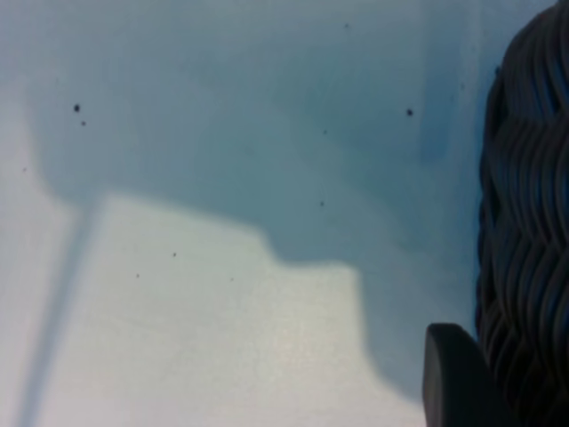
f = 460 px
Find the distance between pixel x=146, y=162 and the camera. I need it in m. 0.148 meters
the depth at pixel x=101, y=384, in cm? 16.7 centimeters
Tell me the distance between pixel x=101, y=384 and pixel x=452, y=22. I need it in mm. 170 millimeters
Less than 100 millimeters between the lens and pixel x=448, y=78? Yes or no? No
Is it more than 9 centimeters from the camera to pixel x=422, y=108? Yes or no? Yes
